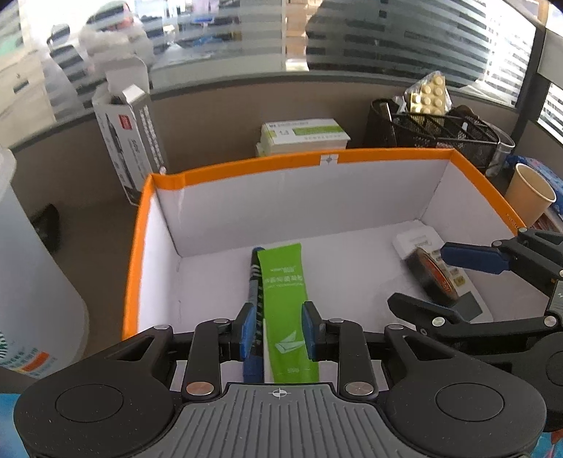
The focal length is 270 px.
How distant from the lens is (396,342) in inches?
2.98

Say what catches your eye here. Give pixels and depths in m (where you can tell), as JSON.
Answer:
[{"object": "green tube", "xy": [286, 305], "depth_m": 0.194}, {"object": "green-white carton", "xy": [304, 135], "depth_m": 0.296}, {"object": "upright carton", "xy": [129, 144], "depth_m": 0.228}, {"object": "dark blue pen", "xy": [254, 294], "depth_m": 0.217}, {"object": "translucent tub", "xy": [22, 283]}]

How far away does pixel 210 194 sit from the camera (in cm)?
20.7

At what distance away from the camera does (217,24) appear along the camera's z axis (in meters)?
0.22

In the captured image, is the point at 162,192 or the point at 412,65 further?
the point at 412,65

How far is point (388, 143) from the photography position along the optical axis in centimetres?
28.5

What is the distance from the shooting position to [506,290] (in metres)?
0.18

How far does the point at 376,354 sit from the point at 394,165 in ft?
0.61

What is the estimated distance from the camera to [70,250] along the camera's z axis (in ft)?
0.87

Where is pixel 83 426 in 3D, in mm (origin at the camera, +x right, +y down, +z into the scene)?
(-44, 43, 36)

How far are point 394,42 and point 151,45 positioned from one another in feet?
0.94

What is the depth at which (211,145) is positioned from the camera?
315 mm

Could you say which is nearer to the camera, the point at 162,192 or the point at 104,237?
the point at 162,192

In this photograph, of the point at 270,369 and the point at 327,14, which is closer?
the point at 270,369

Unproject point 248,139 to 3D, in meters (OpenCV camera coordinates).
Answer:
(-0.041, -0.111, 0.322)

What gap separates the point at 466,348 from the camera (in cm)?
10.0

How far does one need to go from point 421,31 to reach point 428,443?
405mm

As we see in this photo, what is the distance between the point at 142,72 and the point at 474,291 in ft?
1.22
